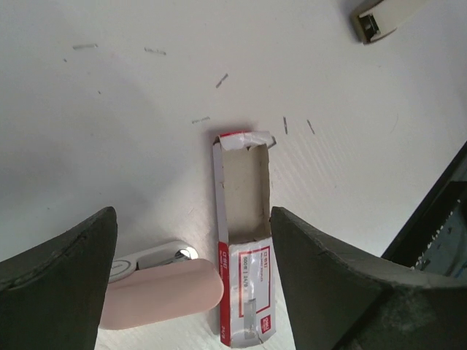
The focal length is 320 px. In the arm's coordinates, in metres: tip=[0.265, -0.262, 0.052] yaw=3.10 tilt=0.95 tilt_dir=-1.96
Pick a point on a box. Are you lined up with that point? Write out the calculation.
Box: at (239, 147)
Spot straight below the gripper: (163, 205)
Offset right in the image ~ 0.049 m
Offset up in the image ~ 0.035 m
Image right, in the arm's axes = (cos(yaw), sin(yaw)) = (cos(3.10), sin(3.10)) = (-0.999, 0.042)
Image up, in the arm's axes = (-sin(yaw), cos(yaw)) = (-0.042, -0.999)
Move = offset right * image right + offset up * image up = 0.049 * (-0.999, 0.042) + 0.035 * (-0.042, -0.999) = (-0.050, -0.033) m
New position = tip + move = (0.265, -0.262) + (-0.050, -0.033) = (0.215, -0.295) m
Distance to move = sqrt((-0.050)**2 + (-0.033)**2) = 0.060 m
Lined up (within 0.02 m)? 0.060 >= 0.02, so no
